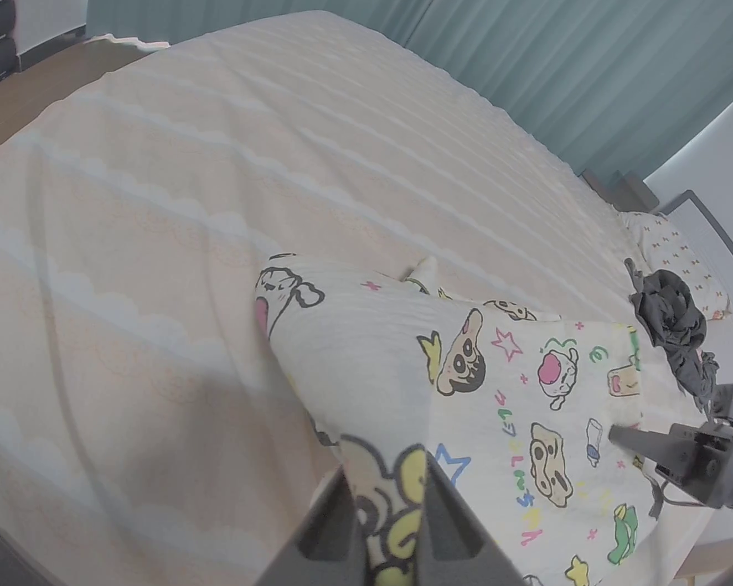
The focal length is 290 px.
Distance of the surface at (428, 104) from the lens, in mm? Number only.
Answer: 508
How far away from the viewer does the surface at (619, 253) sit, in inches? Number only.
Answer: 26.5
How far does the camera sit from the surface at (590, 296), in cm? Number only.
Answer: 38.0
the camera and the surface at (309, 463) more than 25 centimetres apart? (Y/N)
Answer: N
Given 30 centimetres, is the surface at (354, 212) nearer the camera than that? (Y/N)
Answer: Y
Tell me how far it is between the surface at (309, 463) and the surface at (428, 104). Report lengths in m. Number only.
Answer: 0.619
